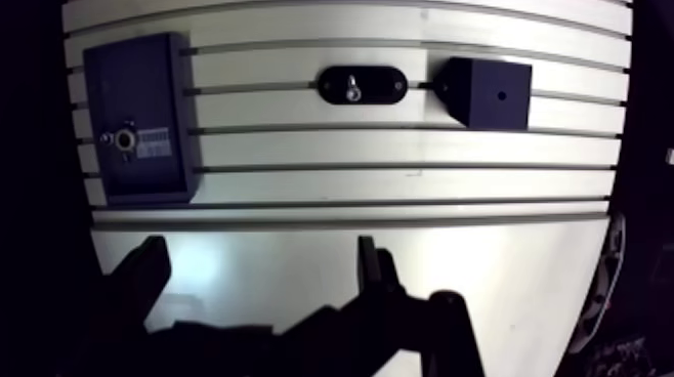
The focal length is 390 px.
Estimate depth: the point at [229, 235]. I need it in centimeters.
49.8 cm
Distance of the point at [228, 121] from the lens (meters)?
0.461 m
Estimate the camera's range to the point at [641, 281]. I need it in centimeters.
176.1 cm
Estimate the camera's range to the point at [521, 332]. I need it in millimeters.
588 mm
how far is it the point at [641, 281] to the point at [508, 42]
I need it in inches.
86.4 in
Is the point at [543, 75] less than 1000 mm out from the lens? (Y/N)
Y
